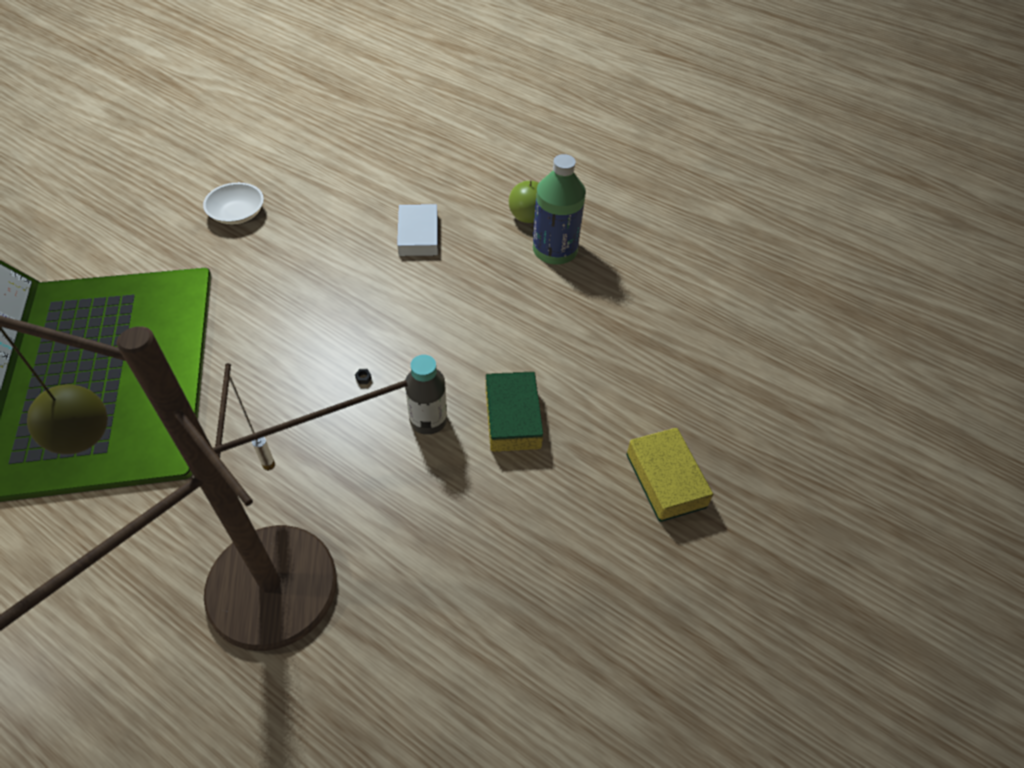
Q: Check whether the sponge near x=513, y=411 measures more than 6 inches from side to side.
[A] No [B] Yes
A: [A] No
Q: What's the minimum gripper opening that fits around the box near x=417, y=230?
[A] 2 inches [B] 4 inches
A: [A] 2 inches
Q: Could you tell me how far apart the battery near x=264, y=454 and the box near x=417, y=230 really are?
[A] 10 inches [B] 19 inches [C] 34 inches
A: [B] 19 inches
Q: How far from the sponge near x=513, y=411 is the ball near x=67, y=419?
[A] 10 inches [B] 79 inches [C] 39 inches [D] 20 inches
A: [D] 20 inches
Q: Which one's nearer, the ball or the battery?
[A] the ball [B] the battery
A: [A] the ball
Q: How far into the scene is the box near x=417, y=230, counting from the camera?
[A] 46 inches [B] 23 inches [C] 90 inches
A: [A] 46 inches
